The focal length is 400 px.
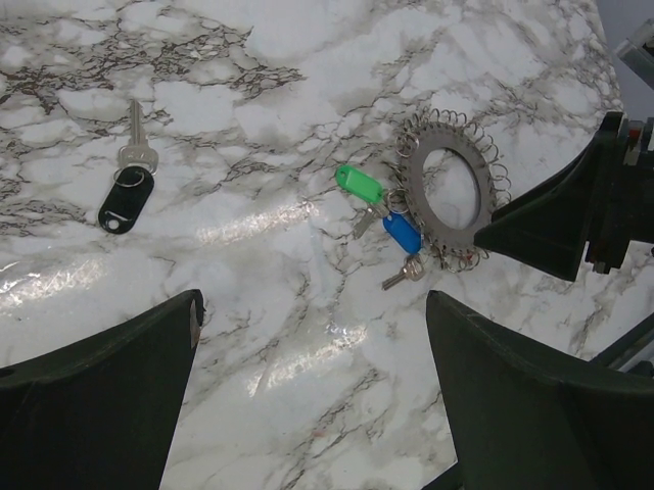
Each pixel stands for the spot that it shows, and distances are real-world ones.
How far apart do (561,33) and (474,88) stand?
22.8 cm

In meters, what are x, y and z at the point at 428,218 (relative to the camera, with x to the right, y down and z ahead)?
(0.093, -0.029, 0.376)

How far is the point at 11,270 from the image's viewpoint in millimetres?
234

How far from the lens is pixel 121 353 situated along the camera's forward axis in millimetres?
92

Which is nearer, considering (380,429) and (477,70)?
(380,429)

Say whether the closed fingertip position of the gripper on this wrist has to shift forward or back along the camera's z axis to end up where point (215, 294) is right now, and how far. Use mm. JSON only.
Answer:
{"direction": "forward", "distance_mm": 139}

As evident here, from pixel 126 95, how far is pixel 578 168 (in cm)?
30.7

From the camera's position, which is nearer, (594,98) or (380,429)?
(380,429)

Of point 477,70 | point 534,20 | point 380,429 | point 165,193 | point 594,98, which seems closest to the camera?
point 165,193

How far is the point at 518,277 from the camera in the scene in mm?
448

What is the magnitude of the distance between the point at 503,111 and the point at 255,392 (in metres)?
0.41

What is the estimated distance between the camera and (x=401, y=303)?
365 mm

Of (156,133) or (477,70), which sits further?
(477,70)

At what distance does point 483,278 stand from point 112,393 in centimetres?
39.4

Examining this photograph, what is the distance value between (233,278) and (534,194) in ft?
0.83

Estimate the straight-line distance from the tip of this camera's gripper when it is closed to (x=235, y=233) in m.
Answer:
0.17

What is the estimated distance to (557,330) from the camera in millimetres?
469

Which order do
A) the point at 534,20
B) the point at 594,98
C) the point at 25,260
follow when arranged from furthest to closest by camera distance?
the point at 594,98 → the point at 534,20 → the point at 25,260

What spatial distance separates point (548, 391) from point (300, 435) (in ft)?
0.89

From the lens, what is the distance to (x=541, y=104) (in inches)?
20.11

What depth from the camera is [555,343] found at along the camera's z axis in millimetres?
465

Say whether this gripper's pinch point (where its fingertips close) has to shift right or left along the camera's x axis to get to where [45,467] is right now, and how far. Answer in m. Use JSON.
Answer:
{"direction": "left", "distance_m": 0.043}

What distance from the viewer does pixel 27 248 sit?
0.24m

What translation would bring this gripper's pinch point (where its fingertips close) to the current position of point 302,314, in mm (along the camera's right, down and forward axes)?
(-15, 33, 169)

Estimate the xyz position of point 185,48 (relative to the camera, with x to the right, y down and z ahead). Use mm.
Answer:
(-109, -152, 299)

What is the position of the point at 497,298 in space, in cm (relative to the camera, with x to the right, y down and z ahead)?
(17.9, 5.2, 42.7)

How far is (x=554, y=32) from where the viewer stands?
21.53 inches
